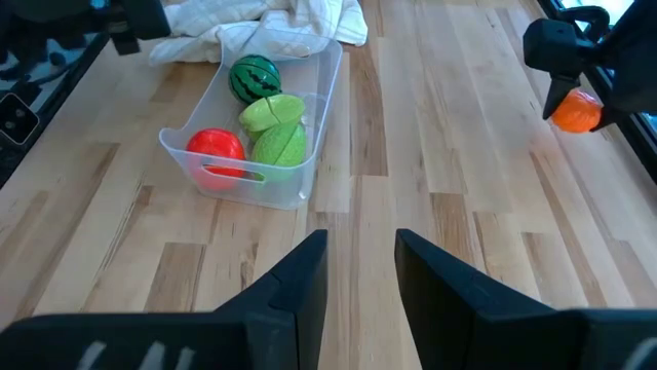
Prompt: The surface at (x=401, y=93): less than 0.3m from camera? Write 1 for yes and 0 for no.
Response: 0

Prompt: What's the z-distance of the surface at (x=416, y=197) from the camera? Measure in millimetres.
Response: 361

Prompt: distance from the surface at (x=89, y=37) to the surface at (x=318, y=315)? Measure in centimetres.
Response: 58

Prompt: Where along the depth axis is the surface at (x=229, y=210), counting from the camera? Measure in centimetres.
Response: 34

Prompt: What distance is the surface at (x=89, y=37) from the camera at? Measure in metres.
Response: 0.48

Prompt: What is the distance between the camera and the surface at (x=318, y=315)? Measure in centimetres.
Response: 8

